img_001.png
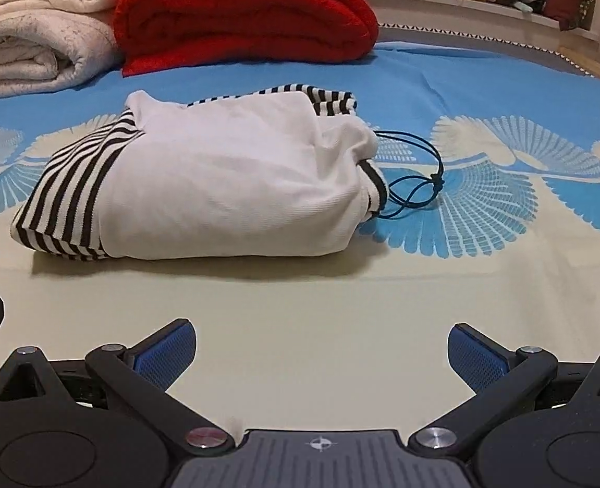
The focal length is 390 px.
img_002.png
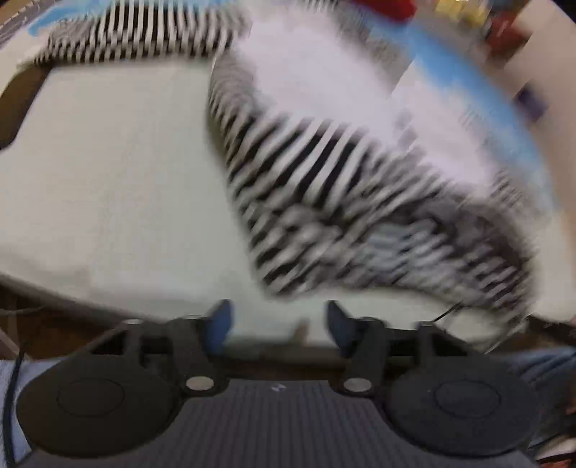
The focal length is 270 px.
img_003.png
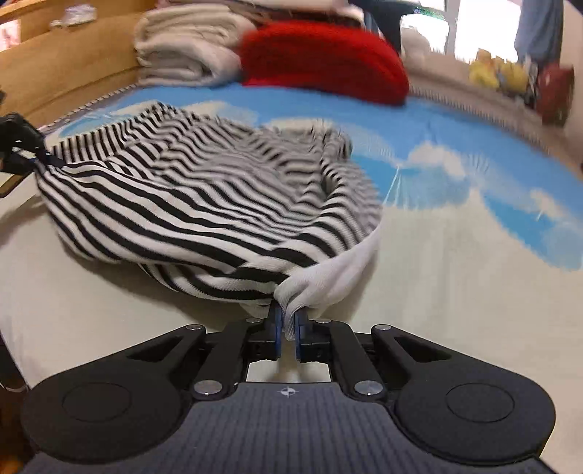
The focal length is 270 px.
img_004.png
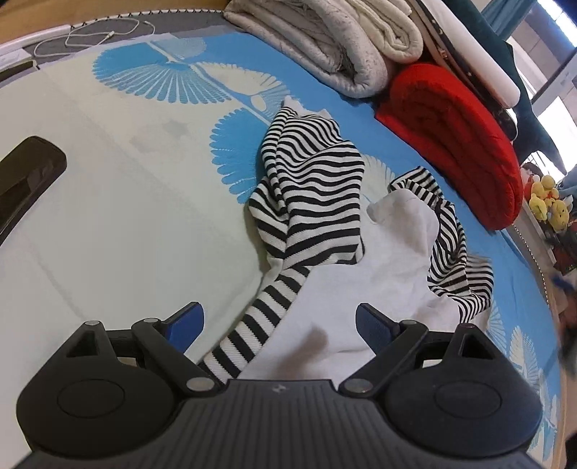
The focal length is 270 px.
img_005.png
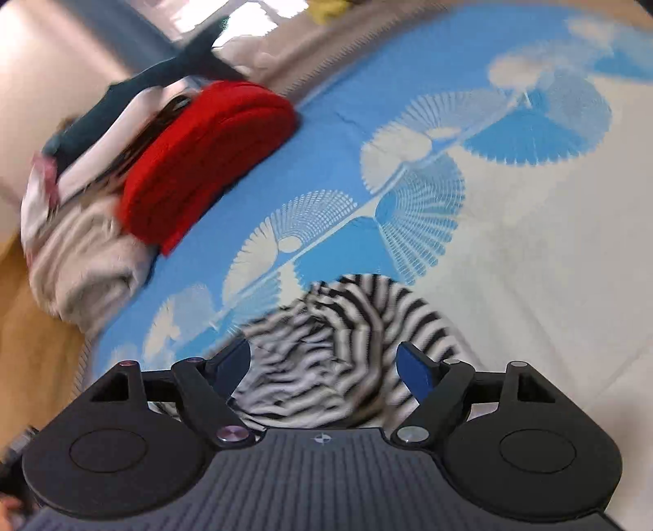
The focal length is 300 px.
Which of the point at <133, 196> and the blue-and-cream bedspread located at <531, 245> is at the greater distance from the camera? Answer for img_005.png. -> It's the point at <133, 196>.
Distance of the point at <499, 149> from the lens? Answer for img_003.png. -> It's about 60.5 centimetres away.
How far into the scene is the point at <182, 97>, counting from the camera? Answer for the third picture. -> The depth is 78.9 centimetres.
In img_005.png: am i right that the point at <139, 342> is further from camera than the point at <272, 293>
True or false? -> True
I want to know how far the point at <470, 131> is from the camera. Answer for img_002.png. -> Looks like 48.0 centimetres.
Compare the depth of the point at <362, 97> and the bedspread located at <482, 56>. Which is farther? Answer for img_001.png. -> The bedspread located at <482, 56> is more distant.
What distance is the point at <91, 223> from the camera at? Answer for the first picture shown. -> Close to 27.4 centimetres.
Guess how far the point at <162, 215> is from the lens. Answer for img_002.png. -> That's 20.3 centimetres.
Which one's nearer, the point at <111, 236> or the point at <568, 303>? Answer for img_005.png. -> The nearer one is the point at <568, 303>.
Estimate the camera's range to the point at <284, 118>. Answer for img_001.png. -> Roughly 35.8 centimetres.
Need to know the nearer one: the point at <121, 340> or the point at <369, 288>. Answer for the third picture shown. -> The point at <121, 340> is closer to the camera.
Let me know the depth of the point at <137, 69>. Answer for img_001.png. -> It's roughly 75.0 centimetres from the lens.
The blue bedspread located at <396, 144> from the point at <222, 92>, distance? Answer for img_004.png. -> Somewhere around 45.0 centimetres.
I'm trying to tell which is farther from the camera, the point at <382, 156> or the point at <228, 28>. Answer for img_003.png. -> Probably the point at <228, 28>.
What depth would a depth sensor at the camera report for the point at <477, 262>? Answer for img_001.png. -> 30.8 centimetres from the camera.
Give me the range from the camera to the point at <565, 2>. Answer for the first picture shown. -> Close to 96.9 centimetres.
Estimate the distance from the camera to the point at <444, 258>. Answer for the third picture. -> 28.3 centimetres, roughly.
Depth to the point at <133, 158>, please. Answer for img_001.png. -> Close to 28.1 centimetres.
